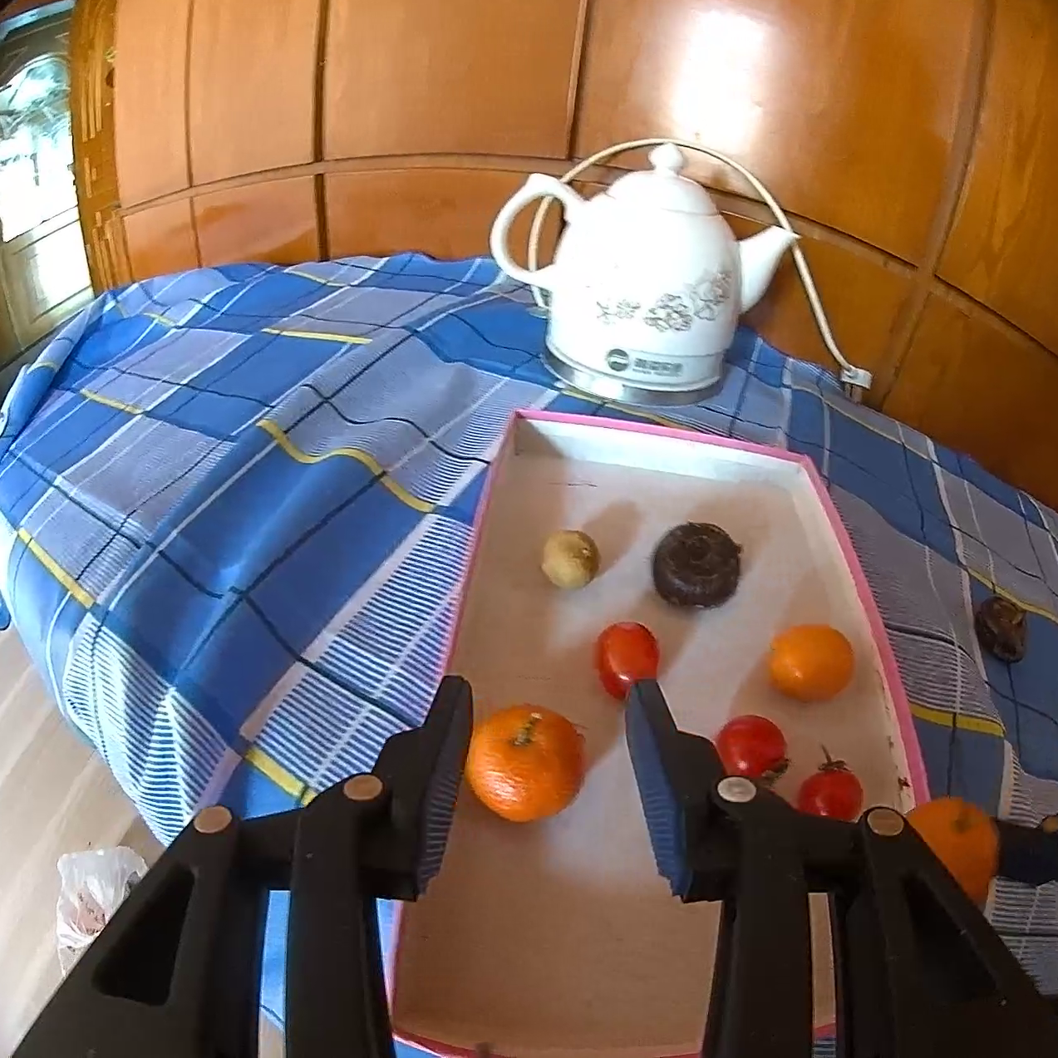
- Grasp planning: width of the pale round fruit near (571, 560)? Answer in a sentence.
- That'd be about 2.5 cm.
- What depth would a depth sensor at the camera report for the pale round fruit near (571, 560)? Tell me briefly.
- Looks like 22.2 cm.
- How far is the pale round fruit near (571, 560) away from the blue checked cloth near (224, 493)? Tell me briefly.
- Close to 20.0 cm.
